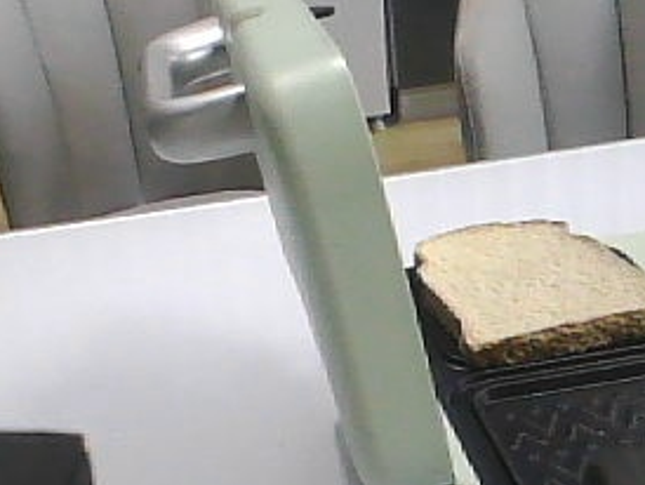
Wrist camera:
how far the spot at x=606, y=165 from the spot at x=622, y=241
Answer in centimeters. Answer: around 29.2 cm
how far the spot at x=118, y=384 from the spot at x=114, y=194
Answer in centimeters. Answer: around 114.0 cm
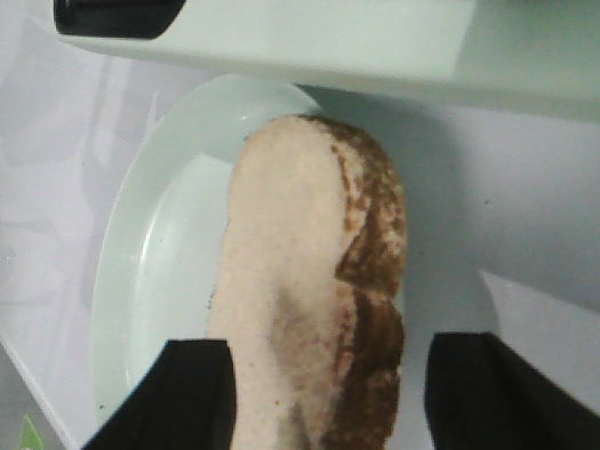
how far the spot at x=332, y=153 from the pale green plate at x=160, y=260
Answer in centimeters. Answer: around 16.2 cm
how far the spot at x=40, y=361 from the spot at x=132, y=272
Answer in centimeters. Answer: around 14.9 cm
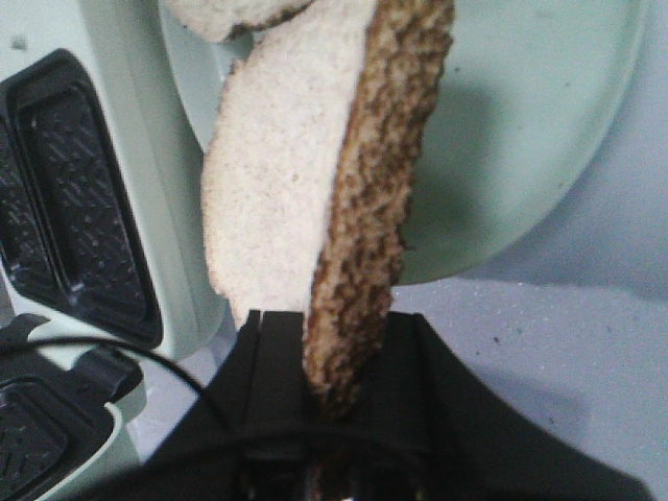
how far the held bread slice at x=314, y=199 from the spot at x=506, y=312
Answer in centimeters. Answer: around 9.0 cm
how far the spot at x=355, y=22 from the spot at x=233, y=459
Answer in centimeters. Answer: around 8.0 cm
